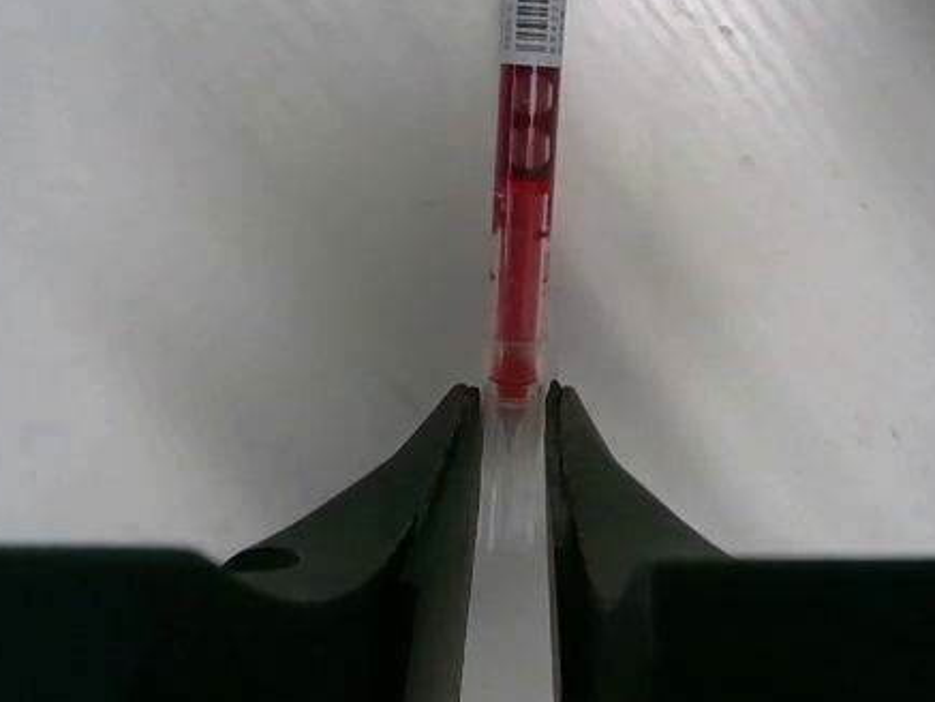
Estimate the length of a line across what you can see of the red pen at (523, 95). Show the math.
Physical size: about 1.1 cm
Edges: (499, 94), (559, 98)
Apparent size = sqrt((559 - 499)^2 + (98 - 94)^2) = 60 px
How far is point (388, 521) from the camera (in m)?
0.087
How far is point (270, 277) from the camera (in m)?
0.160
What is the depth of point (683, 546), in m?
0.081
